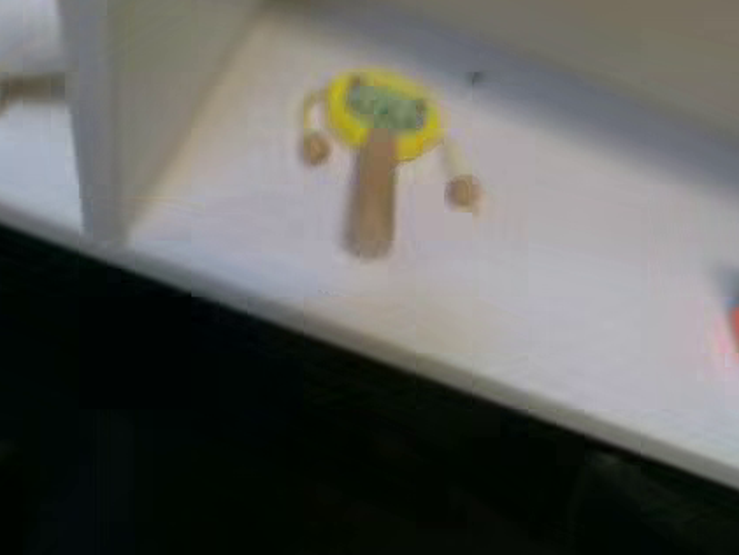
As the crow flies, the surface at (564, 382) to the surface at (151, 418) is 6.4 in.
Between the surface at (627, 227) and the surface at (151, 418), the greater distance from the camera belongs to the surface at (627, 227).
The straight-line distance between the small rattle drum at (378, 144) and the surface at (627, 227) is 4.8 in.
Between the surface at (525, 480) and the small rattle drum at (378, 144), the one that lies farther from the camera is the surface at (525, 480).
